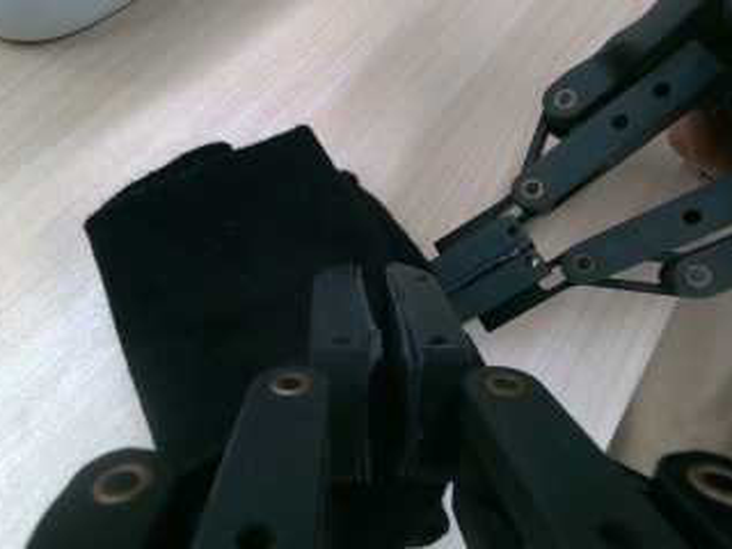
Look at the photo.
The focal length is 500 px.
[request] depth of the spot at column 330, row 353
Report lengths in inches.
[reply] It's about 3 inches away.
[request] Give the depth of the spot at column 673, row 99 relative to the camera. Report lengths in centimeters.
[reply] Somewhere near 12 centimeters.
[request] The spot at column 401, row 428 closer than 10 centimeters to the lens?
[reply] Yes.
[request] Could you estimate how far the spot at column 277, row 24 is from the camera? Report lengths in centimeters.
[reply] 17 centimeters or so.
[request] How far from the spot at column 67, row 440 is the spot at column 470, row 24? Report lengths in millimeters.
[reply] Roughly 198 millimeters in a straight line.
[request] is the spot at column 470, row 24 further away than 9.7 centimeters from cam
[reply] Yes.
